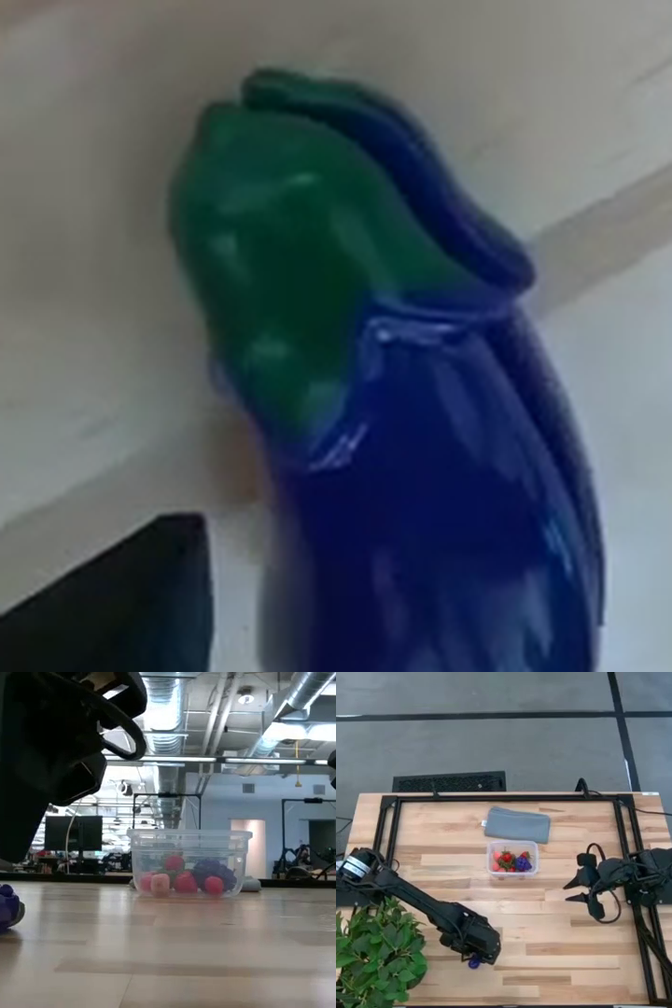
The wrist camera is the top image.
checking depth order, the surface at (349, 654) or the surface at (158, 589) nearer the camera? The surface at (158, 589).
Need depth of the surface at (97, 231) from the camera. Roughly 11.3 cm.
distance the surface at (192, 421) and the toy eggplant @ (410, 509) Roughly 3.1 cm.
